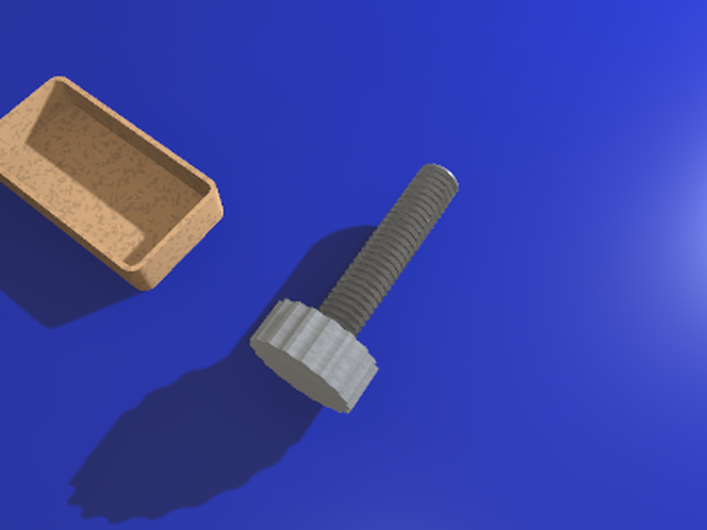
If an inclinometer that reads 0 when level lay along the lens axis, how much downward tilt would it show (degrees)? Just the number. 64
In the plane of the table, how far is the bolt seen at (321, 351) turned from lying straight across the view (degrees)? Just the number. 57
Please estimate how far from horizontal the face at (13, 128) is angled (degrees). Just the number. 89
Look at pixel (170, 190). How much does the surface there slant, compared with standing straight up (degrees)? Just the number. 90
